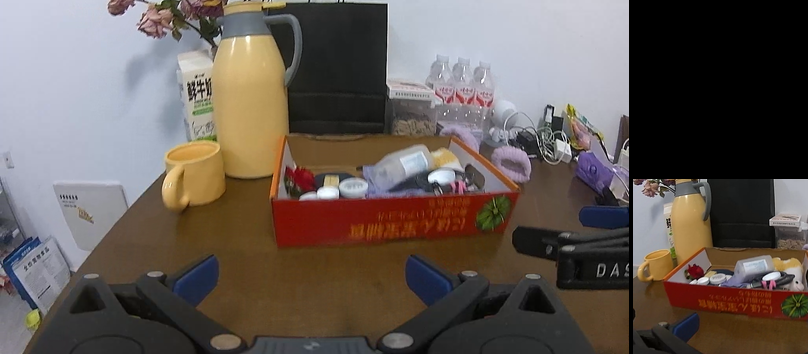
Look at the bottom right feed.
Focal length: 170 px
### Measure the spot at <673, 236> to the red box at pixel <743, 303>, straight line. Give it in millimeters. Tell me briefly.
Just about 373 millimetres.

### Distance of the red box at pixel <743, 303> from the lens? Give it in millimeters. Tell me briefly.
Approximately 310 millimetres.

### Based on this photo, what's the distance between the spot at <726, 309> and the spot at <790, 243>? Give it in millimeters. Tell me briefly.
Roughly 346 millimetres in a straight line.

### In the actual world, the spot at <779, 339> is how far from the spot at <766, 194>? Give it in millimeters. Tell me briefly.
Around 452 millimetres, point to point.

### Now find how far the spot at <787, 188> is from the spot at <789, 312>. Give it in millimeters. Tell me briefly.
About 510 millimetres.

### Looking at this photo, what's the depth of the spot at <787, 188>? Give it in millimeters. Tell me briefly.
Looks like 574 millimetres.

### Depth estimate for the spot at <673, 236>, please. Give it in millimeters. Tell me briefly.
Around 565 millimetres.

